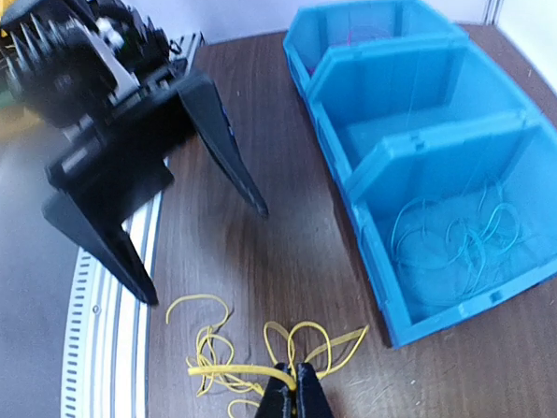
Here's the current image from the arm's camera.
> Depth check: which is nearer the camera, the spot at [550, 113] or the spot at [512, 264]? Answer in JSON.
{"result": "spot at [512, 264]"}
> The spot at [88, 240] further away than the spot at [61, 40]? Answer in JSON.
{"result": true}
> Depth estimate for the spot at [153, 387], please. (Unit: inches) Roughly is fine. Answer in JSON.
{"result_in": 11}
> Determine the distance from the spot at [512, 264] to the spot at [61, 40]. (Unit: inches) Roughly is fine. Answer in JSON.
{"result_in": 16}
> How far is the spot at [68, 269] from where the picture was taken, in inches? Roughly is fine. Answer in JSON.
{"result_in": 15}
